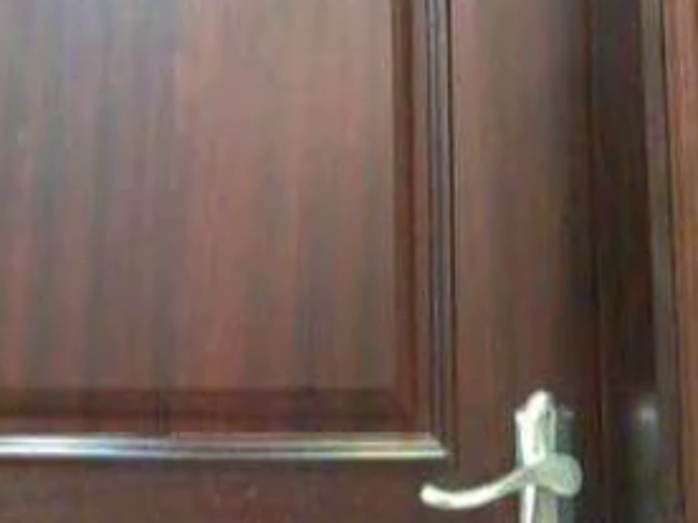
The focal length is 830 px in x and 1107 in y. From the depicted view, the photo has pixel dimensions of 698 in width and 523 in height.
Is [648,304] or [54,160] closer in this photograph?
[648,304]

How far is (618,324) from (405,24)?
0.250m

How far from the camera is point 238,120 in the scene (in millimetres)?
701

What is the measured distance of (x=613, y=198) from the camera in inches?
26.80

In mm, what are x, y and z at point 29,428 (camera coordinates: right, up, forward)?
(-268, -104, 652)

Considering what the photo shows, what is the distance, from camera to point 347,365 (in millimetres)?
682

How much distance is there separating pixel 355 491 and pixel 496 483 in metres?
0.111

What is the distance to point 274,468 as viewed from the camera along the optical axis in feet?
2.184

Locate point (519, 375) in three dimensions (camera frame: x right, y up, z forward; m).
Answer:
(0.133, -0.070, 0.691)

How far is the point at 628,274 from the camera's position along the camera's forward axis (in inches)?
25.74

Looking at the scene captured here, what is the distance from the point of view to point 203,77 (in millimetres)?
703

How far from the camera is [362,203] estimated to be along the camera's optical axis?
0.700 metres

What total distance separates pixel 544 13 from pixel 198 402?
0.377 m

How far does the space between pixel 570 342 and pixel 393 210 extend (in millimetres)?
161

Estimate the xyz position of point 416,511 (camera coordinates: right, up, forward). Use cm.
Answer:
(5.1, -15.1, 67.1)

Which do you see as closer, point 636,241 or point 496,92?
point 636,241

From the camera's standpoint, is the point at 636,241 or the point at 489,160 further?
the point at 489,160

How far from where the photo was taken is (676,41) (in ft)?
2.044

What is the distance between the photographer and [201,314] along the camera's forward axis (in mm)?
677

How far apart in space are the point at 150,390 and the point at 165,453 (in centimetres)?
4.1

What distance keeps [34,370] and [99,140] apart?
0.158 metres
